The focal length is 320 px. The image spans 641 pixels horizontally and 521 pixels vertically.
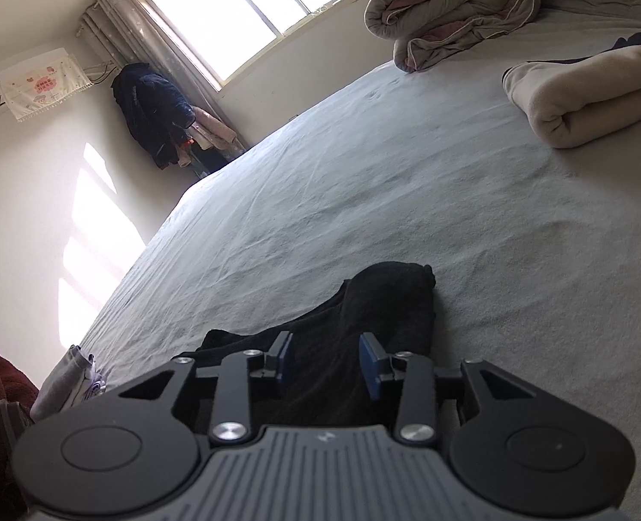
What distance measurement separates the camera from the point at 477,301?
0.184 metres

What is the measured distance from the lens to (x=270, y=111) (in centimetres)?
238.1

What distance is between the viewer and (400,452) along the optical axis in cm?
5.0

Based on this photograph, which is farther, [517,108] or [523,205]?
[517,108]

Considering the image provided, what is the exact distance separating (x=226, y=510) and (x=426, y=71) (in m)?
0.866

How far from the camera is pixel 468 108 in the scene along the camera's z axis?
1.228ft

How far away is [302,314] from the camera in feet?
0.957

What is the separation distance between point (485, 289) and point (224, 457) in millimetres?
185

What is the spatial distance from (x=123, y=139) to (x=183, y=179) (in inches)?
26.48

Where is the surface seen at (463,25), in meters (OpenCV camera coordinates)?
(0.365, -0.604, 0.592)

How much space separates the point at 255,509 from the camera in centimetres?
3.7

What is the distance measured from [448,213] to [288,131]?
1.062m

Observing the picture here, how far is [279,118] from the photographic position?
95.13 inches

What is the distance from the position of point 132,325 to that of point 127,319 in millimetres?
97

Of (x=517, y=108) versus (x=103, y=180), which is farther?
(x=103, y=180)

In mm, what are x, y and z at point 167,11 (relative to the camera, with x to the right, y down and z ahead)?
(-1362, -2202, 1923)

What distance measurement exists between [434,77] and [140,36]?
104.15 inches

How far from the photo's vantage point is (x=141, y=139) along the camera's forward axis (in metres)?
2.172

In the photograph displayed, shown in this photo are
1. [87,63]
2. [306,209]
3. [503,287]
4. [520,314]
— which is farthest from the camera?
[87,63]

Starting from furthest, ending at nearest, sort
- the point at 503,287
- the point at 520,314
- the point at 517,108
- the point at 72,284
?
the point at 72,284 → the point at 517,108 → the point at 503,287 → the point at 520,314

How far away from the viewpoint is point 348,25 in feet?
6.047

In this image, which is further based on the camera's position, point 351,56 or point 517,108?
point 351,56

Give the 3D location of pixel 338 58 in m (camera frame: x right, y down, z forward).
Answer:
(0.130, -1.496, 2.019)
